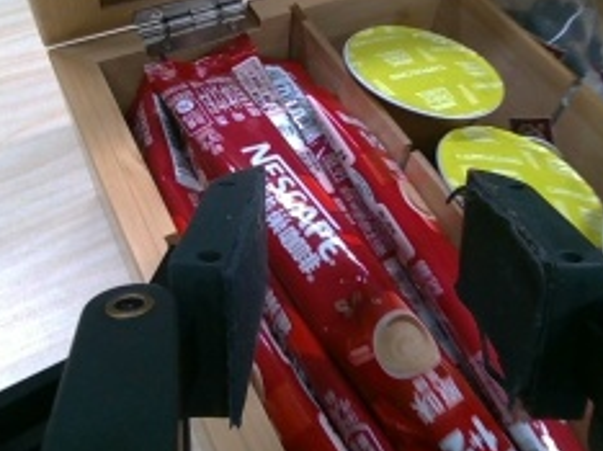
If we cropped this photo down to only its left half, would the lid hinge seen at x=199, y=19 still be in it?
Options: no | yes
yes
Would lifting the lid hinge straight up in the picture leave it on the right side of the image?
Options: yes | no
no
